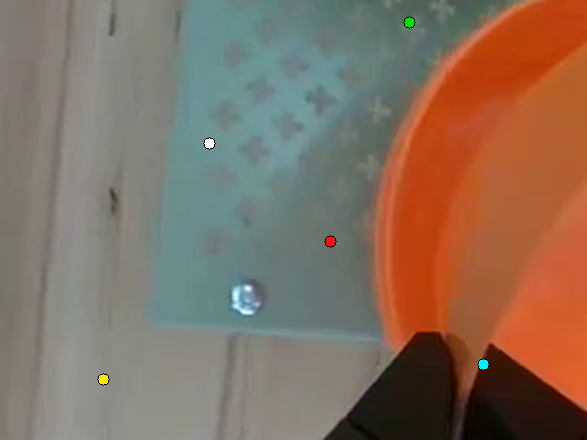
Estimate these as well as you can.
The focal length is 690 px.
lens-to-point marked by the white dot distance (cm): 18.5
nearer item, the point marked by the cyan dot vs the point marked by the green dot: point marked by the cyan dot
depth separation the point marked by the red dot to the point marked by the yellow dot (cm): 11.8
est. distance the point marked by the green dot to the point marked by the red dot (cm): 6.7
